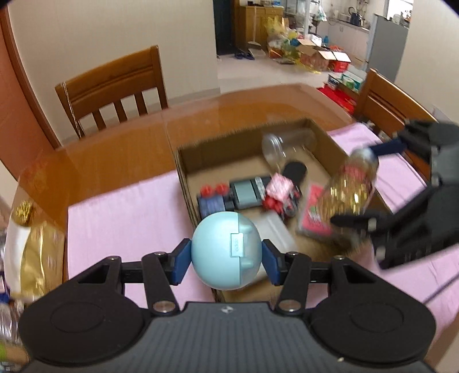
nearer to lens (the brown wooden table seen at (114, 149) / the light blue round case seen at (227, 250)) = the light blue round case
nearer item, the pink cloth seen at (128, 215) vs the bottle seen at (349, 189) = the bottle
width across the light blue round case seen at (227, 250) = 1.8 inches
